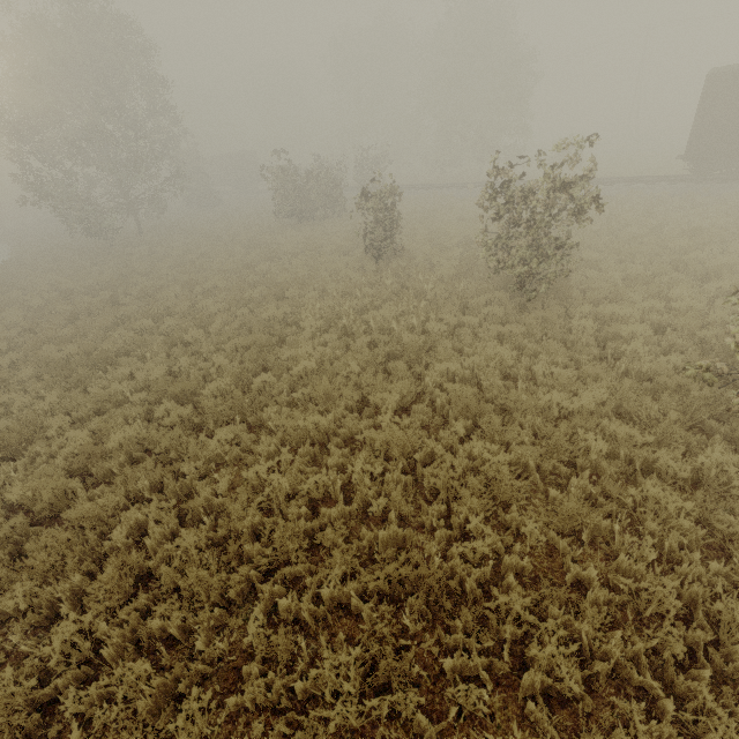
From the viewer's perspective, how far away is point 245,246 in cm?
2228

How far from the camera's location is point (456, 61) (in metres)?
32.6

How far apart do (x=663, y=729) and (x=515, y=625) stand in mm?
1284

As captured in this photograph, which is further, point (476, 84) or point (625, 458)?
point (476, 84)

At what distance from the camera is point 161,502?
5629mm

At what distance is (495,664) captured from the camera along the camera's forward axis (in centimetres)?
368

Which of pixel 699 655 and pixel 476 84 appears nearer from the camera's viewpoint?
pixel 699 655

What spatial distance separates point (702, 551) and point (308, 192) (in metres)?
26.6

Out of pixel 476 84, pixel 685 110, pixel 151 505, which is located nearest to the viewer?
pixel 151 505

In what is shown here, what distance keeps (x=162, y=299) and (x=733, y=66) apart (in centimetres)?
2799

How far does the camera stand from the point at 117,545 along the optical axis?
5.43m

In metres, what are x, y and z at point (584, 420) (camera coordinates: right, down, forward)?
(3.43, 0.82, 5.88)

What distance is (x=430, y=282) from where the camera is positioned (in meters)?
11.7

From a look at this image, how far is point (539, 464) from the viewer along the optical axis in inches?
224

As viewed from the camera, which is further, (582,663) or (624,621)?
(624,621)

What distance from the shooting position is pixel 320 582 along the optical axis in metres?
4.71

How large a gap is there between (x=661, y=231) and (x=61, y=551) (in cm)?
2040

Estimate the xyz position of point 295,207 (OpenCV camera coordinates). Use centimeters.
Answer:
(-512, -1116, 2542)

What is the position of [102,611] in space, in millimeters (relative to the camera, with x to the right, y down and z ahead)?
(-3241, 2933, 4480)

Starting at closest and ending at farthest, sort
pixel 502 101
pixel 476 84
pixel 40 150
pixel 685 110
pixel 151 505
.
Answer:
pixel 151 505
pixel 40 150
pixel 502 101
pixel 476 84
pixel 685 110
